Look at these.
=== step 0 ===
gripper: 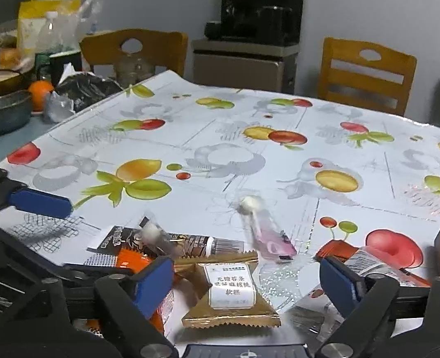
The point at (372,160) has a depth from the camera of 41.0 cm.
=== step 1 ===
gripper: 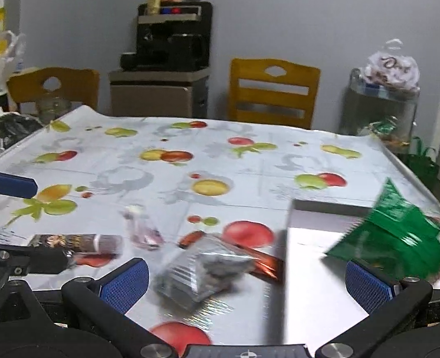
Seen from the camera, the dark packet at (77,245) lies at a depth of 29.4 cm.
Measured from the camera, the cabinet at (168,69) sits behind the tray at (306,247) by 105.8 cm.
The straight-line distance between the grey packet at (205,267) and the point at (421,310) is 19.4 cm.
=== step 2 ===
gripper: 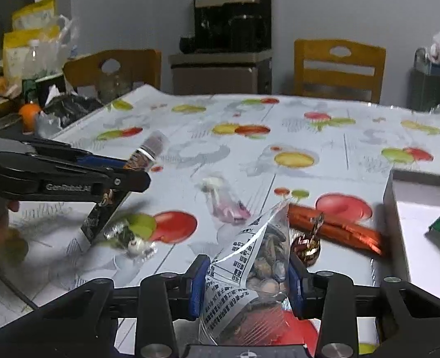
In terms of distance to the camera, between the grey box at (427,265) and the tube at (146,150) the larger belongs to the tube.
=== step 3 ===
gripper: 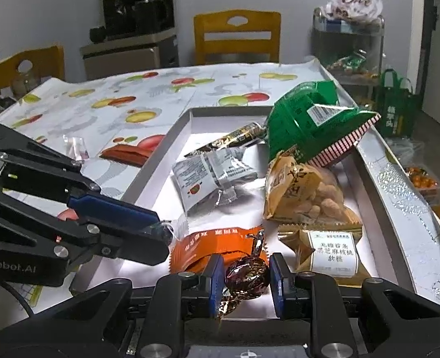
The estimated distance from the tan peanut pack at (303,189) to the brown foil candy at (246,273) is 10.7 cm.
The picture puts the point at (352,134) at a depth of 23.9 cm.
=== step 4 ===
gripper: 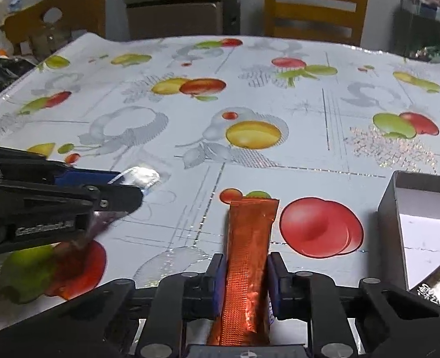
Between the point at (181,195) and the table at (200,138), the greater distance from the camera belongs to the table at (200,138).
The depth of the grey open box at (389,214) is 17.2 cm.
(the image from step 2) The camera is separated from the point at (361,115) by 59.1 cm.
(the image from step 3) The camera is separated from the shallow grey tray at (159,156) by 30.7 cm.
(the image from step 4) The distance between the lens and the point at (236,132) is 30.4 cm.
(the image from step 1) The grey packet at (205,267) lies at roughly 24.4 cm from the camera.
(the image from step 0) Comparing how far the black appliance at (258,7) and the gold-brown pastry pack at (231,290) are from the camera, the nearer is the gold-brown pastry pack.
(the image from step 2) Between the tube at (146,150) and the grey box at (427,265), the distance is 27.0 cm.
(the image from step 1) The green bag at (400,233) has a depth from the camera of 22.6 cm.
